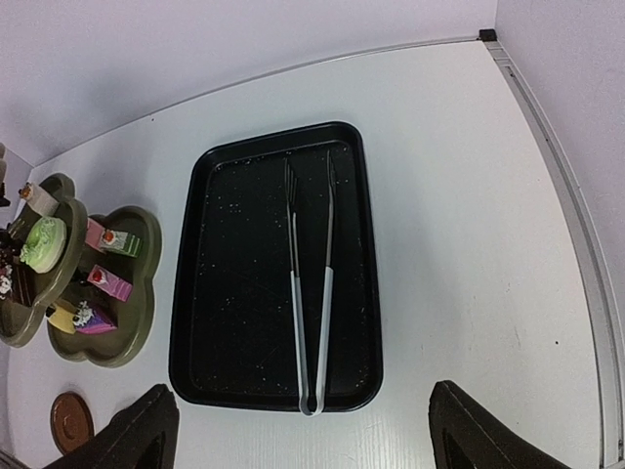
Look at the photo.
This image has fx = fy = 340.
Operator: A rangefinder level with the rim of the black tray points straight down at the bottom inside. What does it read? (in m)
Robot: 0.022 m
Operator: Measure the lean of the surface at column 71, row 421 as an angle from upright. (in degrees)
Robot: 88 degrees
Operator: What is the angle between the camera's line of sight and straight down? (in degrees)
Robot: 28 degrees
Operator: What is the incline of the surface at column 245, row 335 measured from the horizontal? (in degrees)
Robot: 1 degree
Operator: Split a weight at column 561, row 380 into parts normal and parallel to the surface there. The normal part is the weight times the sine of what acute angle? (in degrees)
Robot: 90 degrees
